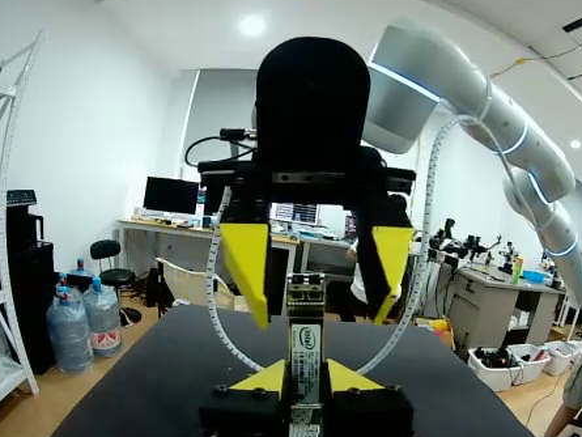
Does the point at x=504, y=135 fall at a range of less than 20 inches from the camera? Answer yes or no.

Yes.

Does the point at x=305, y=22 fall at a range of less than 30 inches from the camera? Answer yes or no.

No.

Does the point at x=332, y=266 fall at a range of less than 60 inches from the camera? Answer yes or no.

No.

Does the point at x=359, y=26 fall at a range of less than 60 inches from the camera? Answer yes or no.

No.

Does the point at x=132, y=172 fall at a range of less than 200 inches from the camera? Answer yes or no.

Yes.

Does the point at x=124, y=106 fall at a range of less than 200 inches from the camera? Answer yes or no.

Yes.

